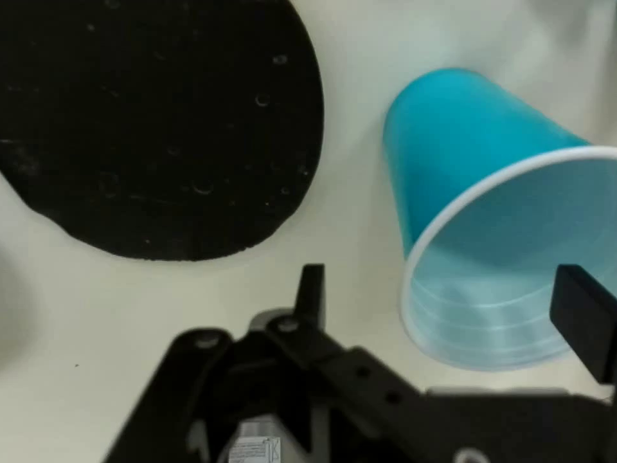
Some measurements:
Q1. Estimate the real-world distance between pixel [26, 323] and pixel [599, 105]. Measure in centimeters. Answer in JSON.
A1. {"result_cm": 34.4}

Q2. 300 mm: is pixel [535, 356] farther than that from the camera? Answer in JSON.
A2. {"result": false}

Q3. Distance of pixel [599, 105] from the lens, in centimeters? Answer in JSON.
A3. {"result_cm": 23.0}

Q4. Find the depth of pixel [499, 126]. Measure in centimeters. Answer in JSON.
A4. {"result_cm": 14.4}

